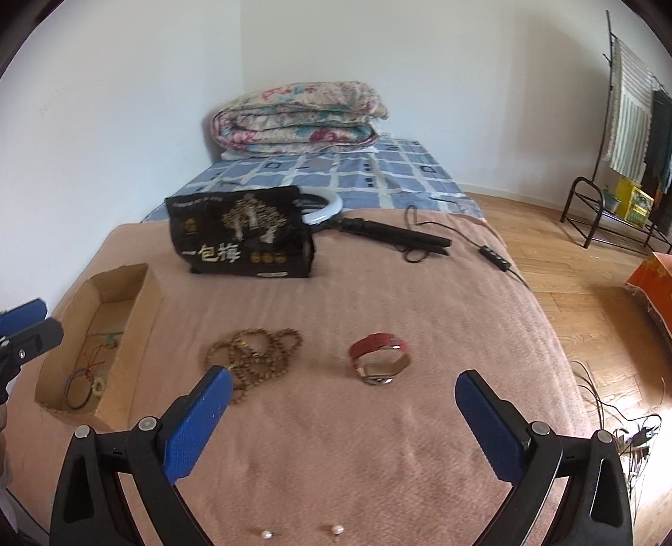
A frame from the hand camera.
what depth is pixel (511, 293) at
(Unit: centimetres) It's roughly 38.0 centimetres from the lens.
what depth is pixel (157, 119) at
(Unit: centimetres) About 67.4 centimetres from the camera.
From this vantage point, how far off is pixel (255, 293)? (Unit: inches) It's 15.5 inches away.
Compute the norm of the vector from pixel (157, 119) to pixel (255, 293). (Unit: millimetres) approx 812 millimetres
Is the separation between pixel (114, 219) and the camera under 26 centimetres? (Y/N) N
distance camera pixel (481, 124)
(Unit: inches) Its depth is about 51.3 inches.
